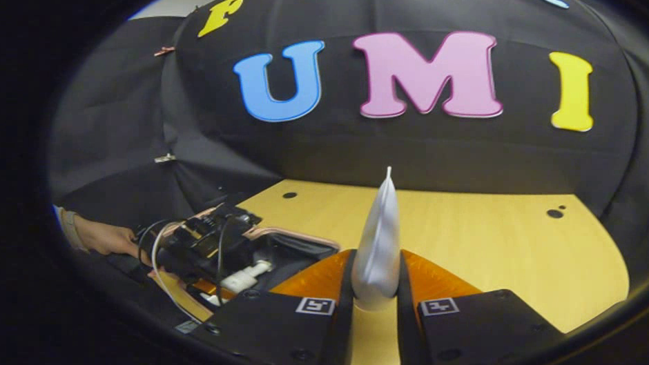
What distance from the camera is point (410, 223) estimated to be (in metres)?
0.471

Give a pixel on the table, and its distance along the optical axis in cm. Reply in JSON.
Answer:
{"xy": [481, 233], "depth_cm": 36.3}

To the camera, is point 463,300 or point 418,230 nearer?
point 463,300

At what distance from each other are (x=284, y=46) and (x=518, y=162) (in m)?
0.822

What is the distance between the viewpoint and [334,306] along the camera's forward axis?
0.233ft

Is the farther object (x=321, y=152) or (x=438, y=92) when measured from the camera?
(x=321, y=152)

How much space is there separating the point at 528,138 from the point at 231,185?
3.580 ft

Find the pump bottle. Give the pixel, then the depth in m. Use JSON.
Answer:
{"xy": [246, 276], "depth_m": 0.332}

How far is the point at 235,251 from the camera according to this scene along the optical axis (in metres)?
0.359

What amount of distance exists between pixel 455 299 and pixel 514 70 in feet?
1.998

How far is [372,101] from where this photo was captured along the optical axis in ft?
1.667

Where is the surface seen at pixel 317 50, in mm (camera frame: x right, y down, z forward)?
(-48, -417, 472)

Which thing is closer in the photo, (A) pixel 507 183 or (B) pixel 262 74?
(A) pixel 507 183

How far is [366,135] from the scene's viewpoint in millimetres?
579

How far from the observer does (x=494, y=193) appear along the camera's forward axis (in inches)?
19.45

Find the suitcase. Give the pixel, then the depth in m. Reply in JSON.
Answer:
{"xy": [288, 243], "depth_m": 0.413}

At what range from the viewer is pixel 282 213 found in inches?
25.46

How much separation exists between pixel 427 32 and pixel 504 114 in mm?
323

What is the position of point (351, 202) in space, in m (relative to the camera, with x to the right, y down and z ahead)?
(0.080, 0.069, 0.631)

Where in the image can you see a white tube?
[378, 247]

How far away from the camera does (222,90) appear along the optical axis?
2.051 feet
